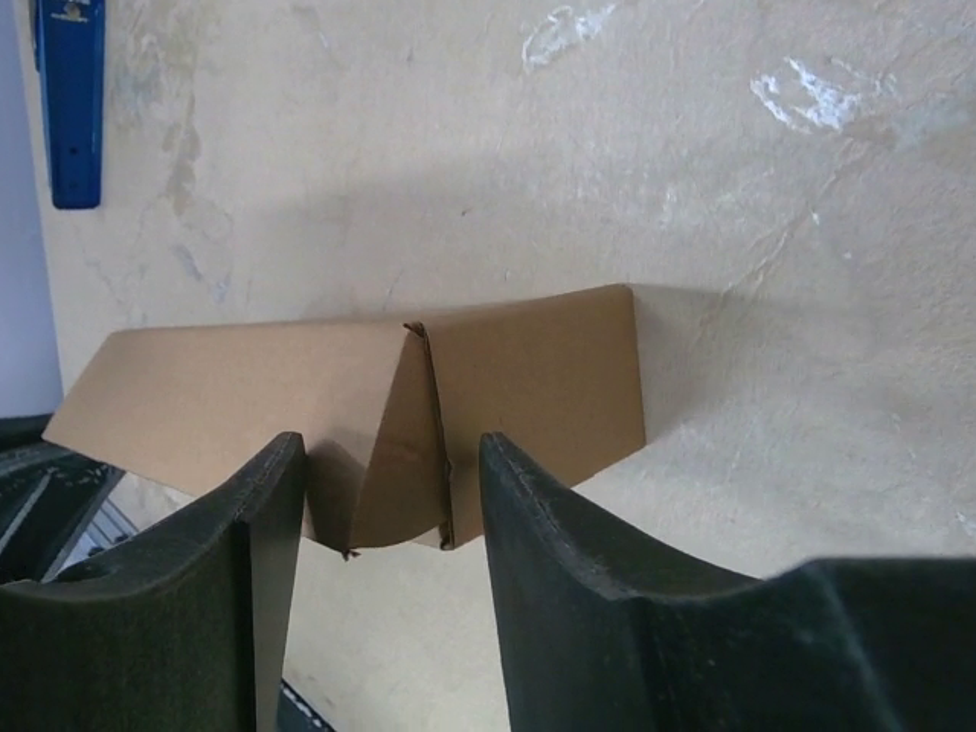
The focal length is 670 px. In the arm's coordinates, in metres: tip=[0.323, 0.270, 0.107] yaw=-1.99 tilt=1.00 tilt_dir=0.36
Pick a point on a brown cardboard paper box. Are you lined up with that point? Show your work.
Brown cardboard paper box: pixel (389, 392)
Spot straight below the gripper: (392, 444)
Error right in the picture ≈ 0.000 m
Error up in the picture ≈ 0.012 m
Picture right, in the arm's axes = (cos(yaw), sin(yaw)) = (cos(-1.99), sin(-1.99)) = (-0.407, -0.913)
Picture up, in the arm's axes = (-sin(yaw), cos(yaw)) = (0.913, -0.407)
Move = error right × picture right + error up × picture up = 0.000 × (-0.407, -0.913) + 0.012 × (0.913, -0.407) = (0.011, -0.005) m
Goal = tip + move = (0.323, 0.270) + (0.011, -0.005) = (0.334, 0.265) m
Distance to move = √(0.011² + (-0.005)²) = 0.012 m
Lined up (within 0.02 m)? 0.012 < 0.02, so yes
